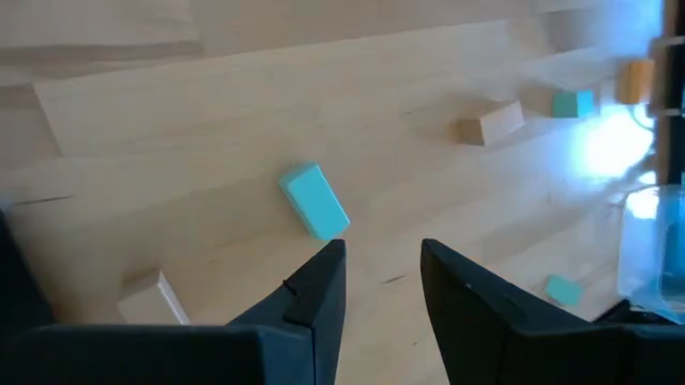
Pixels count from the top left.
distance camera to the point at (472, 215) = 401 millimetres.
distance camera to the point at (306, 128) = 294 millimetres.
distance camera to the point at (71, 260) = 238 millimetres.
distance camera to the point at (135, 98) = 236 millimetres.
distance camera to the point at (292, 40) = 274 millimetres.
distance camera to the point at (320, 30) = 282 millimetres.
